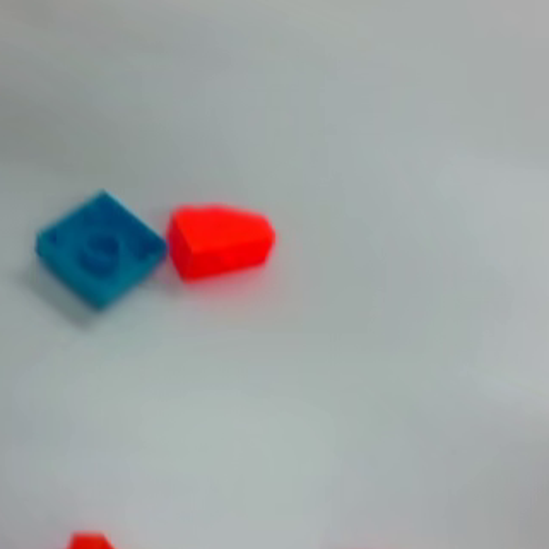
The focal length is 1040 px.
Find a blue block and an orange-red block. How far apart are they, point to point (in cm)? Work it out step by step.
Blue block: at (98, 248), depth ≈ 34.4 cm
Orange-red block: at (212, 240), depth ≈ 34.5 cm
Offset in the image plane ≈ 3.8 cm
Depth offset = 34.5 - 34.4 = 0.1 cm
Straight-line distance = √(offset in the image plane² + depth offset²) = √(3.8² + 0.1²) = 3.8 cm
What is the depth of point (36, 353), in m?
0.326
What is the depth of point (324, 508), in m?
0.311
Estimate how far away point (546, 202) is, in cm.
40.2
